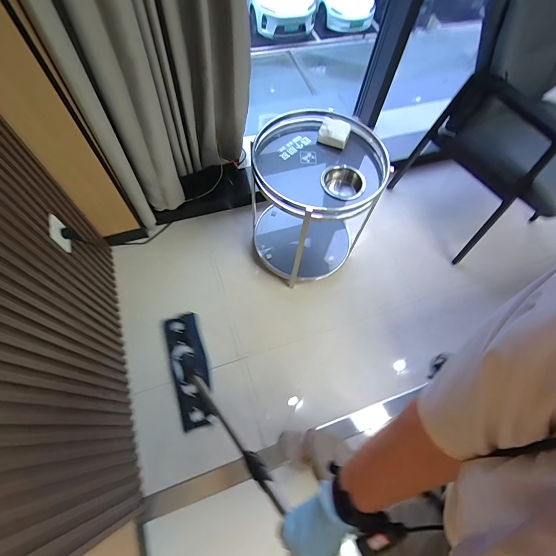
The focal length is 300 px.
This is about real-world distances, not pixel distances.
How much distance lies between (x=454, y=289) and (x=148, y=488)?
143.8cm

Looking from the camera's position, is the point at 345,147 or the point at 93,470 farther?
the point at 345,147

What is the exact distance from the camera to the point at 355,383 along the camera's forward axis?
124.7 centimetres

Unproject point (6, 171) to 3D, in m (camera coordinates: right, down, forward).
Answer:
(-0.686, -0.269, 0.771)

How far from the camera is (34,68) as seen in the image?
75.0 cm

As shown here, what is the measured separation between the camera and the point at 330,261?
1332mm

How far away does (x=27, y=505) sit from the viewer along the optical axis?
546mm

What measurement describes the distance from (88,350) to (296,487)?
2.726 ft

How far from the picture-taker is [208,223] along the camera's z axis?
1.523 metres

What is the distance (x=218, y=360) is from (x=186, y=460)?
1.165 ft

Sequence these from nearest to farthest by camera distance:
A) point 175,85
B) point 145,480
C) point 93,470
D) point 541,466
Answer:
point 541,466
point 93,470
point 145,480
point 175,85

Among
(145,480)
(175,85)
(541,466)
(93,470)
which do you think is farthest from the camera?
(175,85)

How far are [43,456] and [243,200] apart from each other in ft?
4.139

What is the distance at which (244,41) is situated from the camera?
1072 mm

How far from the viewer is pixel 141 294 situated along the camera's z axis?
137.4 centimetres

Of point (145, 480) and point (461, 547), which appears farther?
point (145, 480)

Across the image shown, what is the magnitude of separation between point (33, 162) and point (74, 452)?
0.820 metres

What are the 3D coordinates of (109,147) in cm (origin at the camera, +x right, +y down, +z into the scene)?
(-57.7, -44.7, 104.5)

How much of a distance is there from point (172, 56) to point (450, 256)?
1447 millimetres

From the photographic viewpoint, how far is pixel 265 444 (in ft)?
3.686

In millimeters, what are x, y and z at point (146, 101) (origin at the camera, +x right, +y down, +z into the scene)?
(-441, -592, 1018)

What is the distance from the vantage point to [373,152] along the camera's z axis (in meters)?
1.071

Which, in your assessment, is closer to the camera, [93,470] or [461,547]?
[461,547]
